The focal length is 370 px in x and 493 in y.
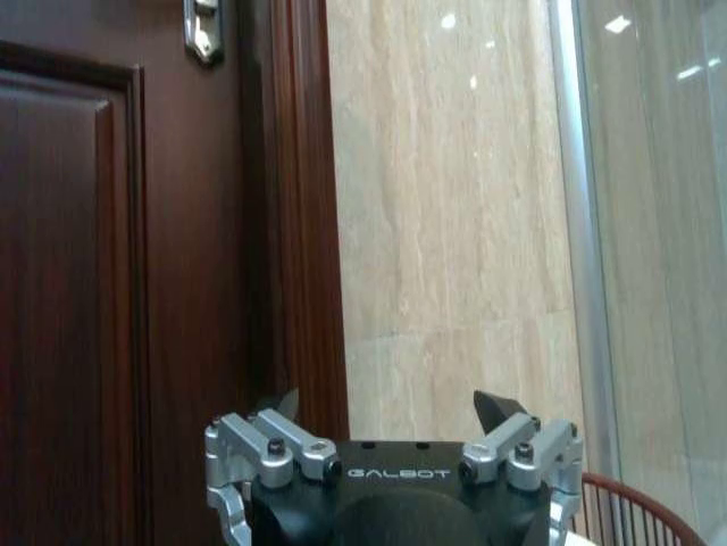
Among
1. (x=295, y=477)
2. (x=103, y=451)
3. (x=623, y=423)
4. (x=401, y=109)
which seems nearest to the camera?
(x=295, y=477)

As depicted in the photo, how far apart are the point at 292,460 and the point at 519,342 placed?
21.82 inches

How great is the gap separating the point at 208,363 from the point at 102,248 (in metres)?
0.152

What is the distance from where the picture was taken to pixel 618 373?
0.650m

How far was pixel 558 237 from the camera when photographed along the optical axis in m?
0.688

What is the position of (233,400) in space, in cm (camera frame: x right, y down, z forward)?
(-17.7, 12.0, 46.9)

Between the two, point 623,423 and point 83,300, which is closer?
point 83,300

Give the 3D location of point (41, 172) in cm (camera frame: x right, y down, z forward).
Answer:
(-35.4, -8.3, 39.0)

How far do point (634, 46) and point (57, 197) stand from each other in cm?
89.9

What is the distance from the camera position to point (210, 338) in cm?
46.1

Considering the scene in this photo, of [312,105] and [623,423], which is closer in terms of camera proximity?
[312,105]

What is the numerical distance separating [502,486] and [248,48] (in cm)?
52.1

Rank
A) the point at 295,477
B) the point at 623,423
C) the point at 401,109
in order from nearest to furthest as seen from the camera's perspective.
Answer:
the point at 295,477, the point at 401,109, the point at 623,423

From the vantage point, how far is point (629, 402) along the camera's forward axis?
2.084 ft

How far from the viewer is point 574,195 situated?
69.2 cm

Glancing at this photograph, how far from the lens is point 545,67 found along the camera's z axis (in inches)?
28.19

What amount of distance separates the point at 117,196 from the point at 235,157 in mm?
142

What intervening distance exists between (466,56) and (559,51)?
0.800 feet

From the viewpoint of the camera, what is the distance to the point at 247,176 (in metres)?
0.501

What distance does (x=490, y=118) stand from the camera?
0.622 m

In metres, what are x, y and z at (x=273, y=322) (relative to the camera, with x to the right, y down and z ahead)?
(-0.118, 0.042, 0.444)

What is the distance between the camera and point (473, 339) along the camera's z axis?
0.557 metres

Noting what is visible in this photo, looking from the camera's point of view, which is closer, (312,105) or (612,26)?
(312,105)
